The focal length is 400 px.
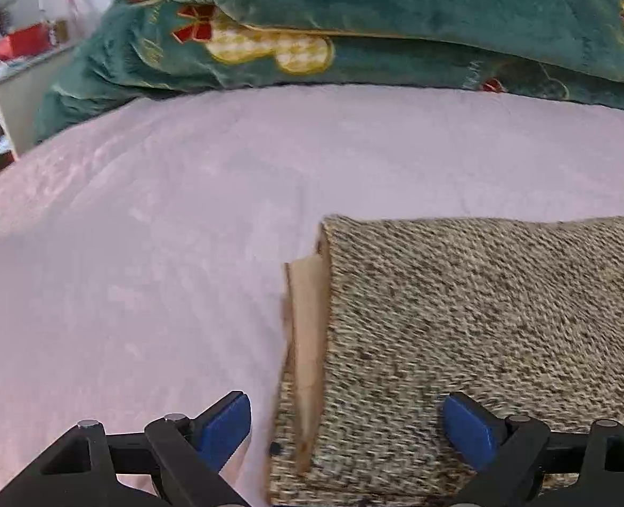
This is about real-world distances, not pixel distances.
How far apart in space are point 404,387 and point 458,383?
2.3cm

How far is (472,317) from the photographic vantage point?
17.5cm

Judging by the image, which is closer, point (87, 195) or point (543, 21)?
point (87, 195)

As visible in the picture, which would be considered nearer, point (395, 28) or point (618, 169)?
point (618, 169)

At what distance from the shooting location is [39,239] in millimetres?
327

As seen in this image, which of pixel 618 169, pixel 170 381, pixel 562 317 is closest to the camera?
pixel 562 317

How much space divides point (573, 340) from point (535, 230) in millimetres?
75

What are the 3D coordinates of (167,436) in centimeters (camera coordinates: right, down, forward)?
(-3.8, 4.5, 8.8)

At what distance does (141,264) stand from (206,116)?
33.5cm

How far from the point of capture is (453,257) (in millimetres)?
201

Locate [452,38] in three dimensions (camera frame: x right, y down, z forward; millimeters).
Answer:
(206, -342, 531)

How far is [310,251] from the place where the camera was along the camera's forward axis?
27.3cm

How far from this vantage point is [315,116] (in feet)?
1.62

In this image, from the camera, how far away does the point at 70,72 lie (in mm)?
647

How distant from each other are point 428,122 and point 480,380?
395 millimetres

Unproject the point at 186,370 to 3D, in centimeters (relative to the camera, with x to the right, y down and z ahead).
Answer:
(-6.8, 6.0, 19.7)

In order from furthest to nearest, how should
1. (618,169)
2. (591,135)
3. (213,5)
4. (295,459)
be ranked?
(213,5) > (591,135) > (618,169) > (295,459)

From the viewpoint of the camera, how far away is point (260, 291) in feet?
0.80

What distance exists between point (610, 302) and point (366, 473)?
0.16 meters

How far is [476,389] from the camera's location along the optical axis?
0.488 ft

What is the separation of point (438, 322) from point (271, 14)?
0.55m

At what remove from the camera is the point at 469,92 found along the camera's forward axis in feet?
1.93

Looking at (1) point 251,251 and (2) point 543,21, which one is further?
(2) point 543,21
